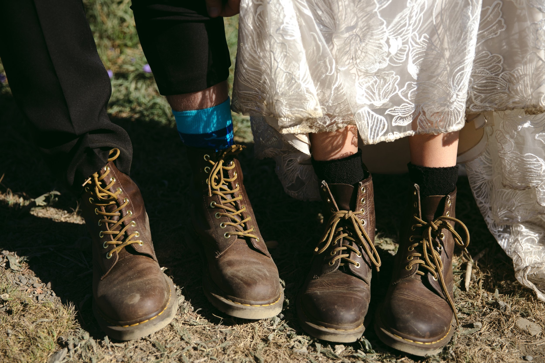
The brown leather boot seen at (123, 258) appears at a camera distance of 828 millimeters.
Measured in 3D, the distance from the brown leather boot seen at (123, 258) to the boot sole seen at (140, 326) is 117 millimeters.
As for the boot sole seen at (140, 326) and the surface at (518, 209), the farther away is the surface at (518, 209).
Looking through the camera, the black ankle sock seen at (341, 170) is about 834 millimeters away.
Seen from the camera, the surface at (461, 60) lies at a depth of 724 millimeters.
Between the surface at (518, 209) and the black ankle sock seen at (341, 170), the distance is 342 millimeters.
